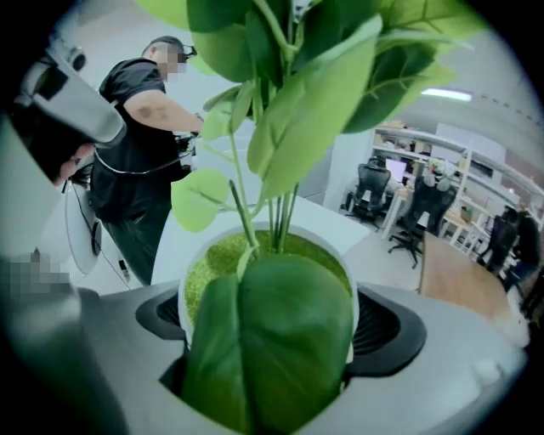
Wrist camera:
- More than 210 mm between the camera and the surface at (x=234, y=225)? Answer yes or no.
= yes
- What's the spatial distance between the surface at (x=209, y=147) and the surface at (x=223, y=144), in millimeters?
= 47
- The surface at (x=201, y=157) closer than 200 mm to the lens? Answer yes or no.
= no
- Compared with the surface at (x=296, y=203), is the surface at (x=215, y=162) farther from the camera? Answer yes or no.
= no
